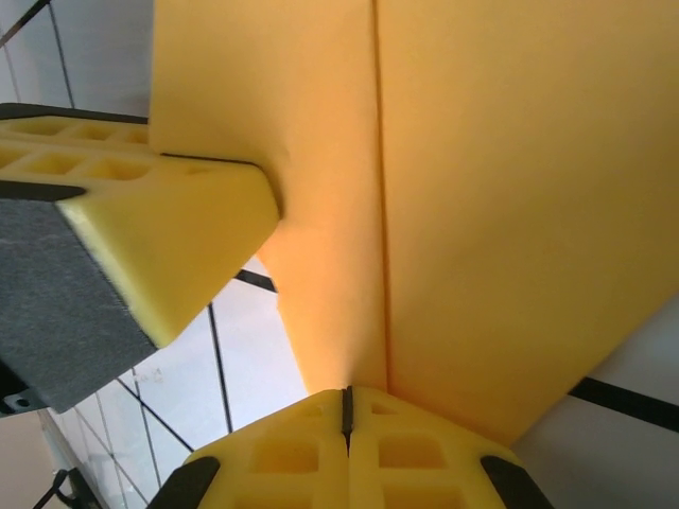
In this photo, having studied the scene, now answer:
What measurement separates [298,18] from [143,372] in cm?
19.8

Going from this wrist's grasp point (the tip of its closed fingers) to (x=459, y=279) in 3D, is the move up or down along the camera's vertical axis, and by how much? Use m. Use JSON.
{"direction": "up", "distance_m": 0.031}

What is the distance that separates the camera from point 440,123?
6.7cm

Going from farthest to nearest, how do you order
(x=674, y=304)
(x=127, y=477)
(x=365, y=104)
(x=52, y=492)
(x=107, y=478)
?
(x=52, y=492), (x=107, y=478), (x=127, y=477), (x=365, y=104), (x=674, y=304)

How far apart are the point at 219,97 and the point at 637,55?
0.072 m

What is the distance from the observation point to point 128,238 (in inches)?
2.85

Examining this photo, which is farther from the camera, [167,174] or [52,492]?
[52,492]

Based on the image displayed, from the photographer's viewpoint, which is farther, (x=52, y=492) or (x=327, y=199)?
(x=52, y=492)

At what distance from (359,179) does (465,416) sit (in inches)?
1.96

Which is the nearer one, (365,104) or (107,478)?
(365,104)

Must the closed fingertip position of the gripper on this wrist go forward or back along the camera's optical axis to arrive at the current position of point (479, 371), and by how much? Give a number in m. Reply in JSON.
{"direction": "back", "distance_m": 0.018}

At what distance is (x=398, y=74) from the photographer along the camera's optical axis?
0.070 meters

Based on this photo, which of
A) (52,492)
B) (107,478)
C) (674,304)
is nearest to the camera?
(674,304)

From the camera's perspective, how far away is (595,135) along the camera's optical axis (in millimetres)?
54

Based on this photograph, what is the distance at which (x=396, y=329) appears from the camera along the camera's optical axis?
0.280ft

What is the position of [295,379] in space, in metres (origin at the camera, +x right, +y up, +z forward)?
(-0.012, -0.034, 0.119)

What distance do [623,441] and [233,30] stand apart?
0.095 m

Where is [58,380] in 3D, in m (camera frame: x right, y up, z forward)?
(-0.059, -0.026, 0.088)

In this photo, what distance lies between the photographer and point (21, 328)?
0.261ft

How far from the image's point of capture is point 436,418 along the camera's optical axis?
0.246 ft

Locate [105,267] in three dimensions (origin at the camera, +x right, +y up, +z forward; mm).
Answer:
(-41, -2, 73)

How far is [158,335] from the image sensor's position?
0.083 metres

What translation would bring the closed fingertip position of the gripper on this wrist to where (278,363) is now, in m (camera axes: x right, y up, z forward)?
(-0.020, 0.004, 0.030)

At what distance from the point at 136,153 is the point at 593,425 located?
0.327 ft

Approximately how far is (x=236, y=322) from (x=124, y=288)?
61mm

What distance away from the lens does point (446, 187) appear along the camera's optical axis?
0.070 meters

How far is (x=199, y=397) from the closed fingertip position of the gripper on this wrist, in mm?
102
